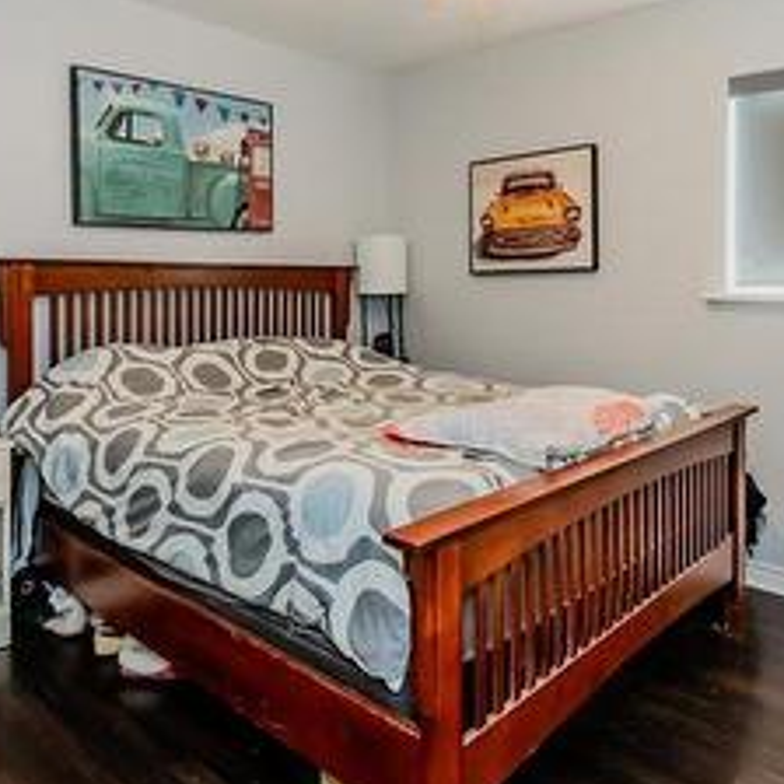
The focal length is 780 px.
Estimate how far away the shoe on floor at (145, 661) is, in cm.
225.4
